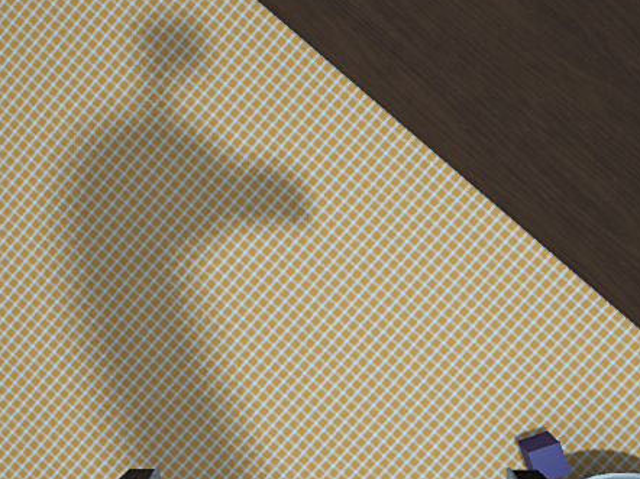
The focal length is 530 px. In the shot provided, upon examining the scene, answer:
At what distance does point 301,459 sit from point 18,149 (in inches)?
14.37

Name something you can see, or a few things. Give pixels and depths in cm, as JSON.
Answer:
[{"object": "cube", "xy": [545, 455], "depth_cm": 40.9}]

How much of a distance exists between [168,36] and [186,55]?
0.072 feet

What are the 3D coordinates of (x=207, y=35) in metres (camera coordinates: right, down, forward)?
(-0.095, -0.173, 0.456)

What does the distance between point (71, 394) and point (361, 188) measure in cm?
31.0

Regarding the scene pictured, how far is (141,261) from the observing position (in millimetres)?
457

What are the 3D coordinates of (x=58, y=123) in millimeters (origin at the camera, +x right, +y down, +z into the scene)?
(-226, -100, 463)

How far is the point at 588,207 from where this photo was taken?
1.07 meters

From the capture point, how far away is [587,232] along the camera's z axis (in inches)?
42.04

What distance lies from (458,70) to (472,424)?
2.740 feet

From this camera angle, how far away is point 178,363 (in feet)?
1.49

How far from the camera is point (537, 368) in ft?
1.43

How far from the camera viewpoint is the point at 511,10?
1.08 m

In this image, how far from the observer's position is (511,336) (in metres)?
0.44

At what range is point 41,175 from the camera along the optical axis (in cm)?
46.4
